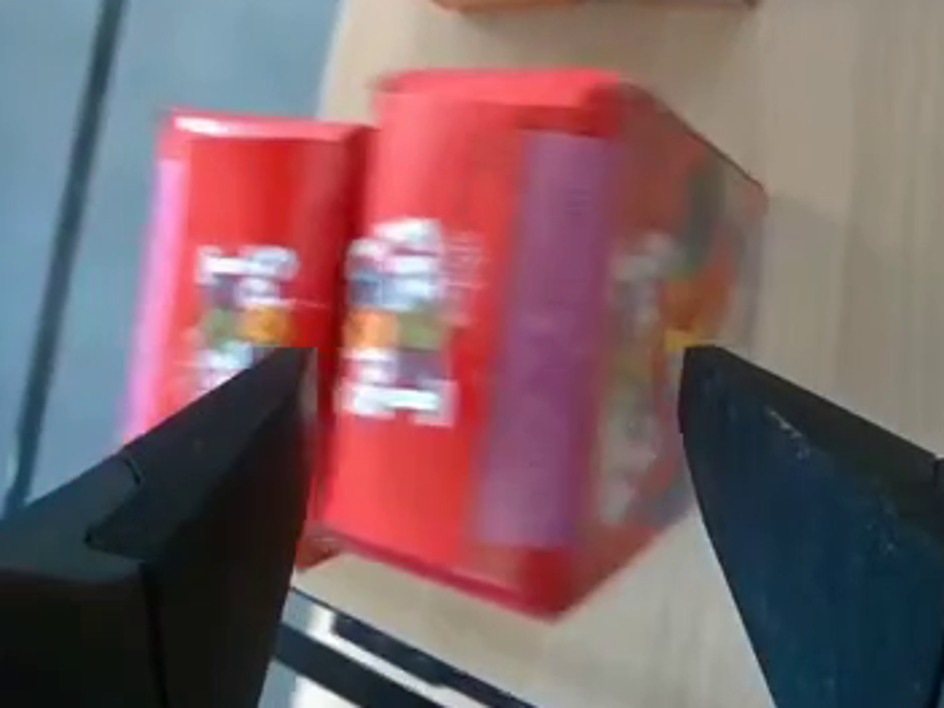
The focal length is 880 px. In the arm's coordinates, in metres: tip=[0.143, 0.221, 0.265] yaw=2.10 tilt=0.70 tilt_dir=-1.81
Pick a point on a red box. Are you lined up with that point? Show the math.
Red box: pixel (552, 257)
Going straight down, the gripper lands at: (514, 387)
Gap right in the picture: about 0.005 m
Gap up in the picture: about 0.017 m
Picture right, in the arm's axes = (cos(yaw), sin(yaw)) = (cos(2.10), sin(2.10)) = (-0.505, 0.863)
Picture up, in the arm's axes = (-sin(yaw), cos(yaw)) = (-0.863, -0.505)
Move = gap right * picture right + gap up * picture up = 0.005 * (-0.505, 0.863) + 0.017 * (-0.863, -0.505) = (-0.017, -0.004) m
New position = tip + move = (0.143, 0.221) + (-0.017, -0.004) = (0.126, 0.217) m
Distance to move = sqrt((-0.017)^2 + (-0.004)^2) = 0.017 m
Lined up (within 0.02 m)? 0.017 < 0.02, so yes
